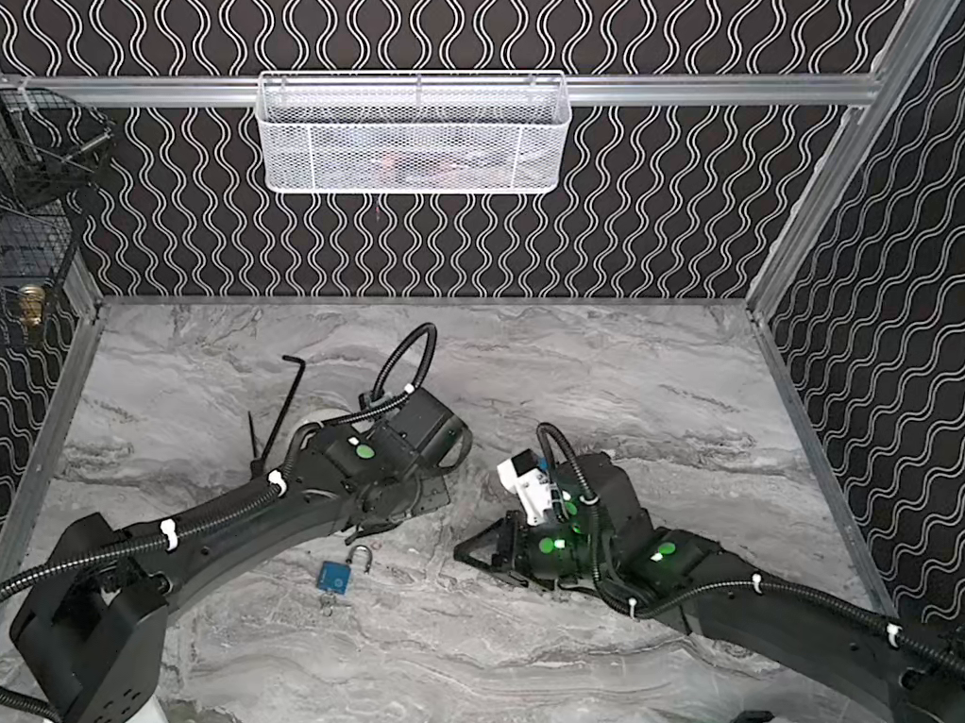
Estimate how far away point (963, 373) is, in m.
0.808
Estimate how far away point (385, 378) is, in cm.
75.5
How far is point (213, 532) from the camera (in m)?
0.495
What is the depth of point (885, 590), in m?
0.955
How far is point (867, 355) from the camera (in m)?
0.975
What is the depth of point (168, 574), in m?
0.461
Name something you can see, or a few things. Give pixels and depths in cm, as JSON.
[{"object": "blue padlock", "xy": [332, 576], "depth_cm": 91.2}, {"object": "white mesh basket", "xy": [328, 142], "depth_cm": 104.6}, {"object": "black hex key", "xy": [291, 393], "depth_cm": 109.5}]
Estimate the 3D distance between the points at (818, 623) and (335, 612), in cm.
54.5
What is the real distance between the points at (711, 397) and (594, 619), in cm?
43.0
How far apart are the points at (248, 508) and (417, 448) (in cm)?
18.6
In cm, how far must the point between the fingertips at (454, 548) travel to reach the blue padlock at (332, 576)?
18.9
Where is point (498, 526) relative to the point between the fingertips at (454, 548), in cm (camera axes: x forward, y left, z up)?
-4.6, -4.3, 3.6
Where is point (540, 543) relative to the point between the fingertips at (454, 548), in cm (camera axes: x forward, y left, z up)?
-8.7, -8.0, 2.7
